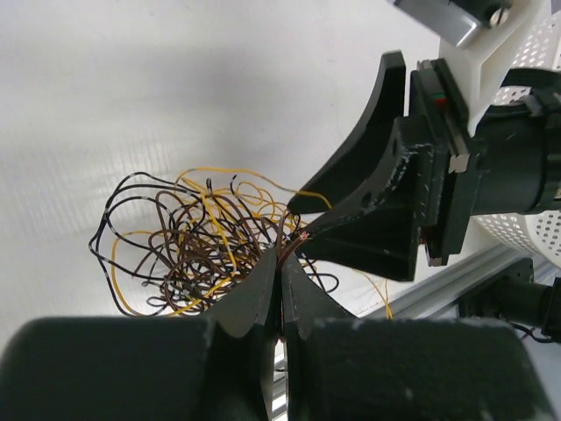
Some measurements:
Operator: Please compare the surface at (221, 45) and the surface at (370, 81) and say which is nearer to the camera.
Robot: surface at (221, 45)
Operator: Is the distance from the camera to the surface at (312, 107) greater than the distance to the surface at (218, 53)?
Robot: yep
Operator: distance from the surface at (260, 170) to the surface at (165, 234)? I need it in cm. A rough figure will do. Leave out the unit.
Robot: 10
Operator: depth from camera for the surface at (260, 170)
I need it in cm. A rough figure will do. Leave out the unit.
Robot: 31
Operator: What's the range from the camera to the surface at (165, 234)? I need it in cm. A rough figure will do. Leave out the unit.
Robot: 27
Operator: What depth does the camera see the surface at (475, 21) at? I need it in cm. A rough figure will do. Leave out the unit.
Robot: 12
